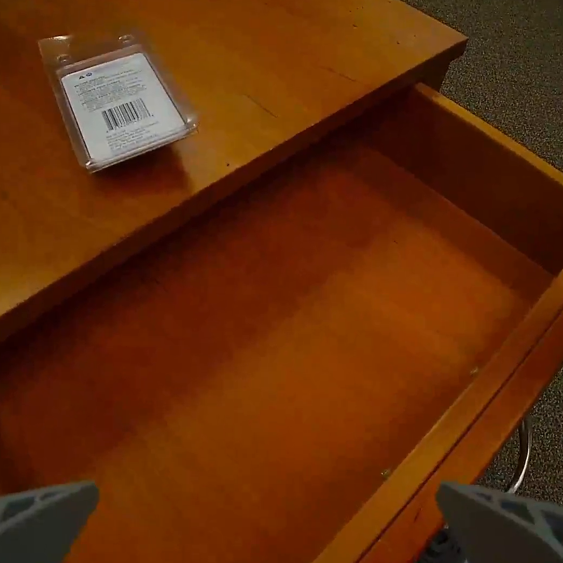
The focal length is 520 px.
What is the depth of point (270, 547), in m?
0.302
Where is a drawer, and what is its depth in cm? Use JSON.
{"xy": [265, 392], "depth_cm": 35.2}
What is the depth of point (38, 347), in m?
0.350
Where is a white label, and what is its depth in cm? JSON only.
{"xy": [122, 106], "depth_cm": 30.4}
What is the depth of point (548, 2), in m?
1.825
